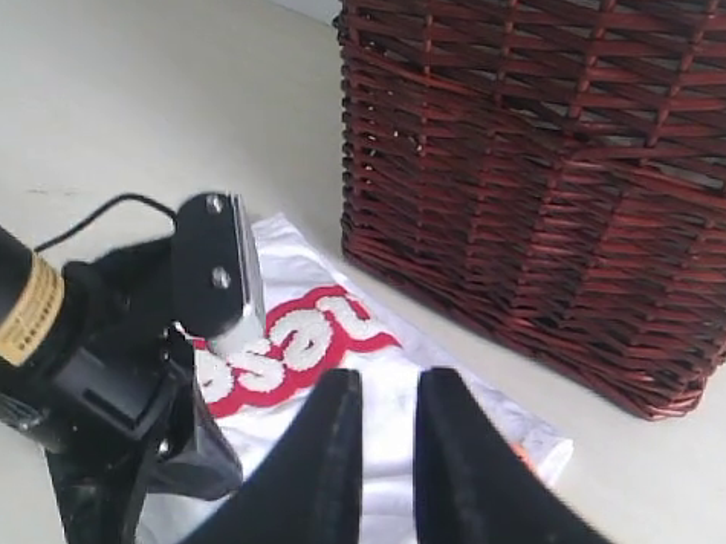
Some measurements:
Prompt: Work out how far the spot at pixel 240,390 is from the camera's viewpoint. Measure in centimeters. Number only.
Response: 51.7

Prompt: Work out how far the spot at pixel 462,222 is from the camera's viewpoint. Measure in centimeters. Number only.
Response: 47.4

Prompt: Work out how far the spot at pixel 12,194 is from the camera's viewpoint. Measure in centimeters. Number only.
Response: 63.8

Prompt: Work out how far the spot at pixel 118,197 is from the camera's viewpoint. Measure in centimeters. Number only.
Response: 63.1

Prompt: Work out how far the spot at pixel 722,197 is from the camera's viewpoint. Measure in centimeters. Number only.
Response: 35.2

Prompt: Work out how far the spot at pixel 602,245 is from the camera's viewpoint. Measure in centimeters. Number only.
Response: 41.7

